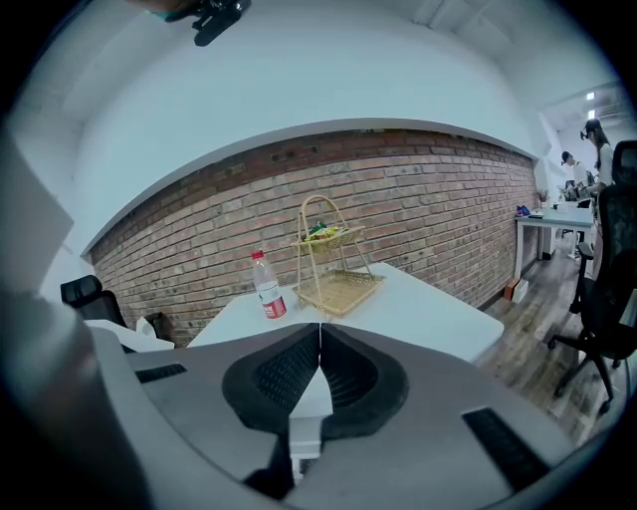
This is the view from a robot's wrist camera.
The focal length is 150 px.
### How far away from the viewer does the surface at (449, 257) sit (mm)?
That's 782 millimetres.

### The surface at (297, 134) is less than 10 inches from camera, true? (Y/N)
N

